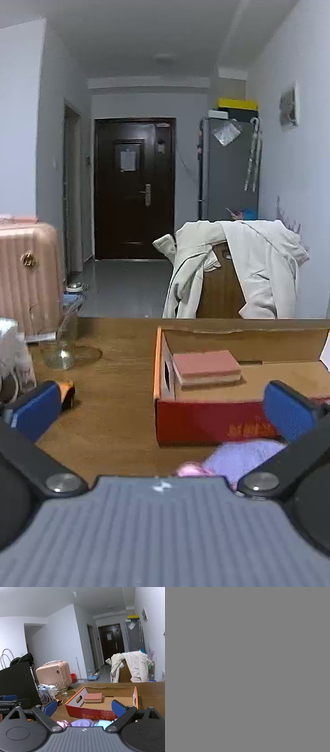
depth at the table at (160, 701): 362 mm
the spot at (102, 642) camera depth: 4745 mm
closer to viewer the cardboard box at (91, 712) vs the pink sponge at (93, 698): the cardboard box
